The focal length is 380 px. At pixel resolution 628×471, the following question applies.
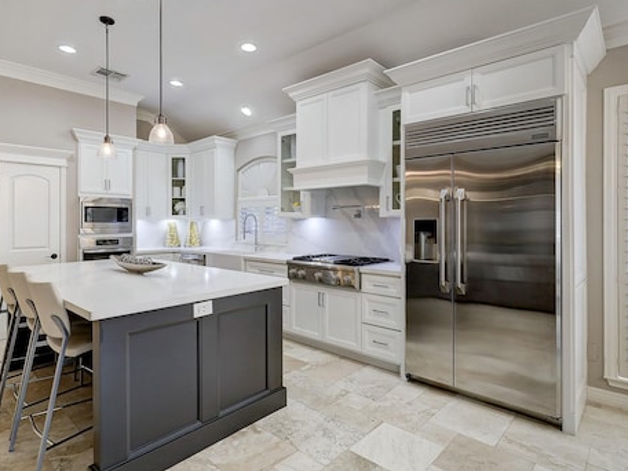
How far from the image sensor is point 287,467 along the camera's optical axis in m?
2.15

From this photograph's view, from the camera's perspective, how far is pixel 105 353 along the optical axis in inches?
71.6

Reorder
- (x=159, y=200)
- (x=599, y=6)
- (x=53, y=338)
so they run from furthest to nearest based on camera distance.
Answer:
(x=159, y=200)
(x=599, y=6)
(x=53, y=338)

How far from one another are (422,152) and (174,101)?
155 inches

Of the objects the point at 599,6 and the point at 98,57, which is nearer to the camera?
the point at 599,6

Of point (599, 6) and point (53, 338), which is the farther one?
point (599, 6)

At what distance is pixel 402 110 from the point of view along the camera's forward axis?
3171 mm

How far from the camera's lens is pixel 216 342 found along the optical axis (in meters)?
2.32

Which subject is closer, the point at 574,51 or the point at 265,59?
the point at 574,51

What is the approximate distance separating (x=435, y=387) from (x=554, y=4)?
2970 millimetres

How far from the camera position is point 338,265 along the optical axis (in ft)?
12.2

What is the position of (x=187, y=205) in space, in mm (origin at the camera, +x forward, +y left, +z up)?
(6033, 2046, 487)

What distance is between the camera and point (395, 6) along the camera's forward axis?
303cm

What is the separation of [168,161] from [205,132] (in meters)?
0.80

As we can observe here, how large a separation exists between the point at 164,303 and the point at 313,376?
180 centimetres

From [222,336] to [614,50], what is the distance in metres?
3.40

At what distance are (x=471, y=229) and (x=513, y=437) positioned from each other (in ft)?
4.39

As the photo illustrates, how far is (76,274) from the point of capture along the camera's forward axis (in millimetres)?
2894

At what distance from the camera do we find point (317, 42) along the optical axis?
3.65 meters

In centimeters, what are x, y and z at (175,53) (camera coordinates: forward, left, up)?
(386, 147, 193)

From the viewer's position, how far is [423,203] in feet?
10.0

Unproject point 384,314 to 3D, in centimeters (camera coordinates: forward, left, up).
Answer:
(348, -62, -70)

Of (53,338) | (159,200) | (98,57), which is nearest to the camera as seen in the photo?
(53,338)
